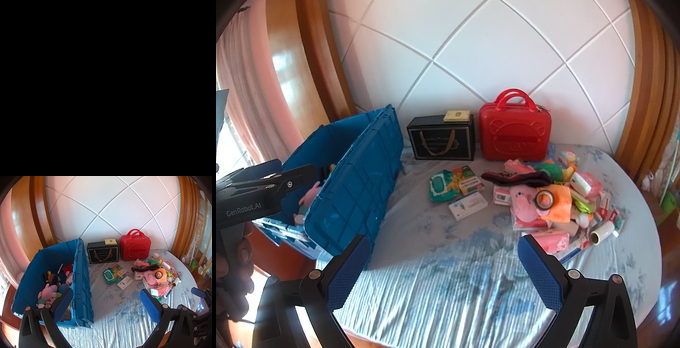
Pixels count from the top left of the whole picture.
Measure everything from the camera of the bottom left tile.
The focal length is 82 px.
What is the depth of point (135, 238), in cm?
66.3
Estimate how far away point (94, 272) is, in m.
0.709
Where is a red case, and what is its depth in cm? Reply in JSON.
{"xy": [135, 247], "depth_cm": 69.1}
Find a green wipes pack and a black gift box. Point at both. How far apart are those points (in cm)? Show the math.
Green wipes pack: at (109, 275), depth ≈ 63.9 cm
Black gift box: at (102, 254), depth ≈ 72.4 cm
Gap in the image plane ≈ 18.6 cm
Depth gap = 72.4 − 63.9 = 8.5 cm
Distance = √(gap in the image plane² + depth gap²) = √(18.6² + 8.5²) = 20.5 cm
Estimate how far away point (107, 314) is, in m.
0.445
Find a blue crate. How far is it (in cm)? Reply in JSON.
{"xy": [82, 276], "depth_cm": 33.1}
